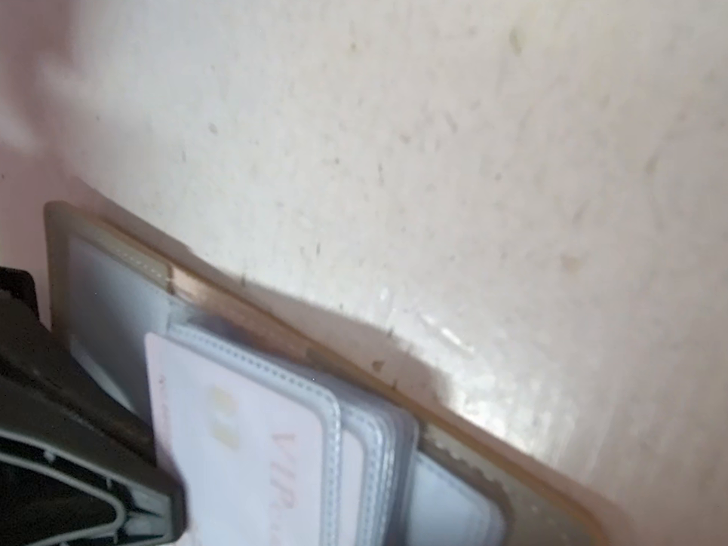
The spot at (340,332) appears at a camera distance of 9.3 cm.
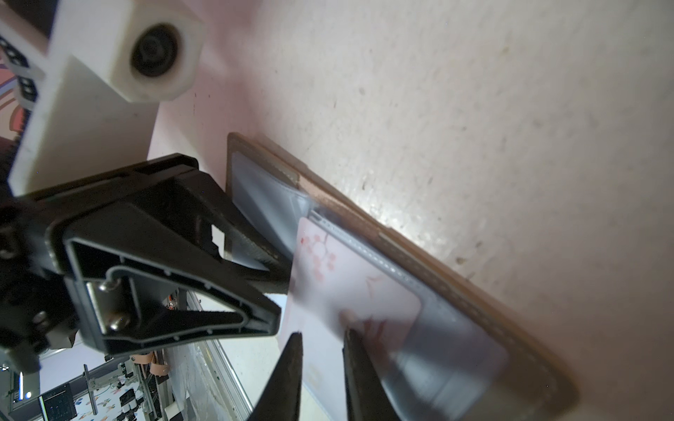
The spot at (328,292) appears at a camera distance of 9.8 cm.
